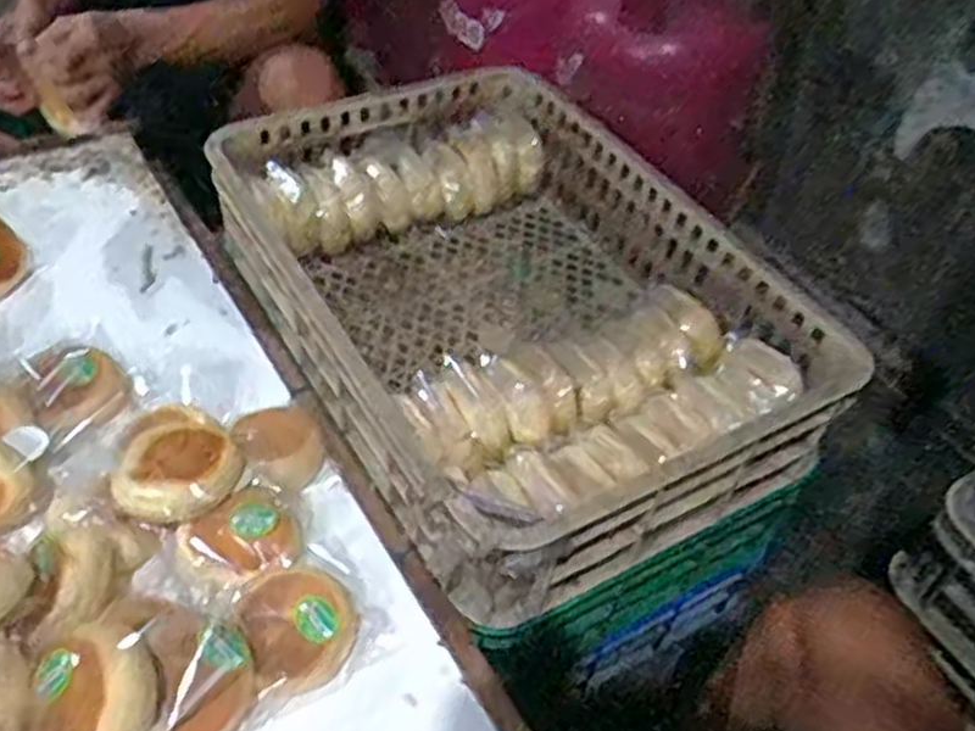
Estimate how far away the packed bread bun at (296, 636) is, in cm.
70.4
